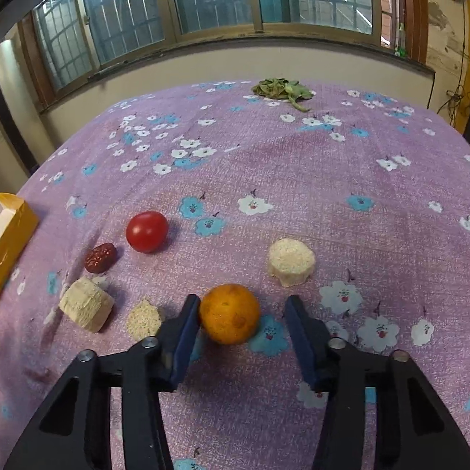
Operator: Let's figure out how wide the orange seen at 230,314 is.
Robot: about 3.1 cm
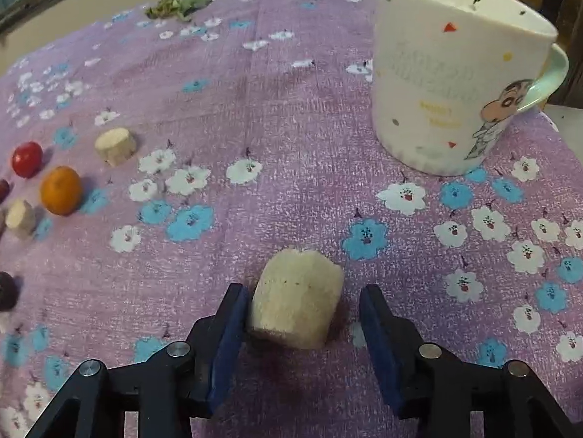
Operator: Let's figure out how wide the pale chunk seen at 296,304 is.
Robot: about 3.1 cm
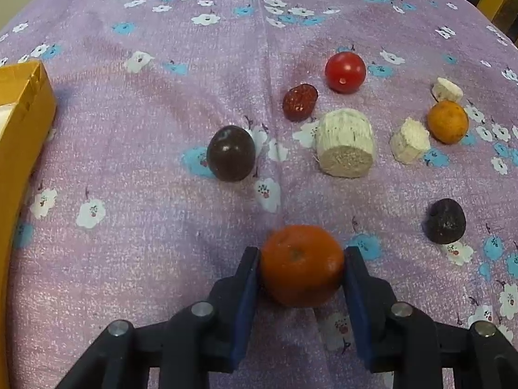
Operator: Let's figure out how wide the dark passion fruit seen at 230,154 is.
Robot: about 2.5 cm
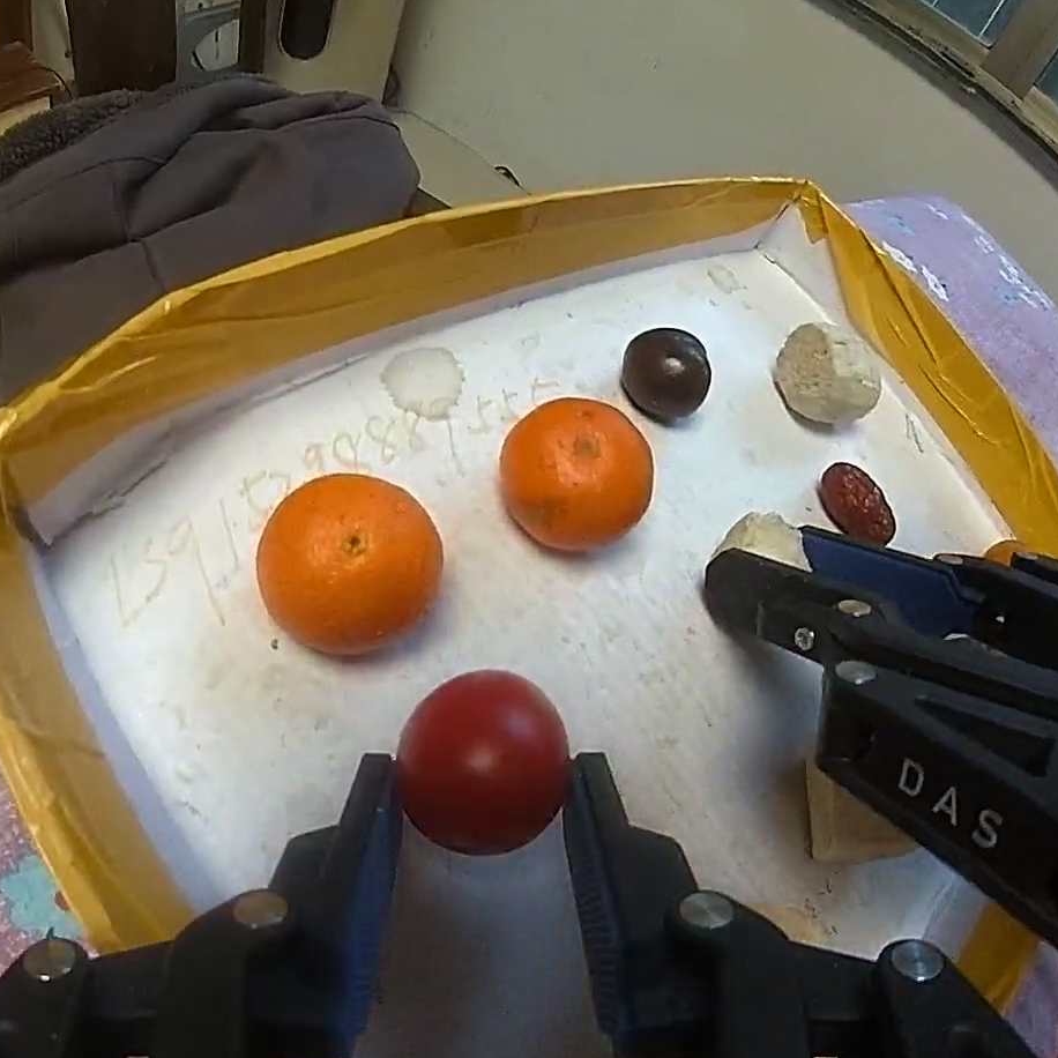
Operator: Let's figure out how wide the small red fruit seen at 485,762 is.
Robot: about 2.7 cm
